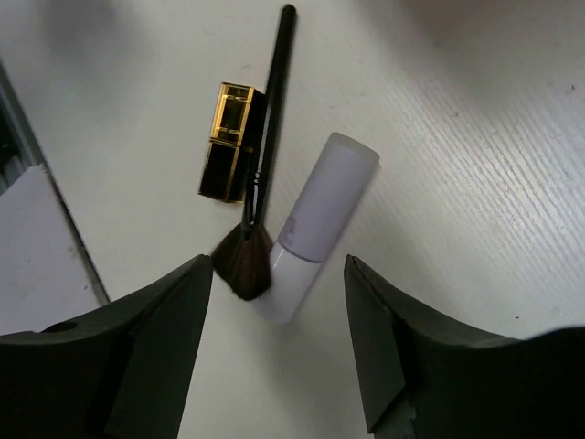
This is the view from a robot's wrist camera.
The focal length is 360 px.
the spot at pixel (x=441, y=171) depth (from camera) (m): 0.200
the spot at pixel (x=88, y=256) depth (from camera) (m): 0.310
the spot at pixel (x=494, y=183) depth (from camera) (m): 0.191
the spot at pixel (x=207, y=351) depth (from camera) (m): 0.265
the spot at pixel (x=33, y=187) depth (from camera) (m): 0.325
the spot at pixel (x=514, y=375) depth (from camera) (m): 0.044
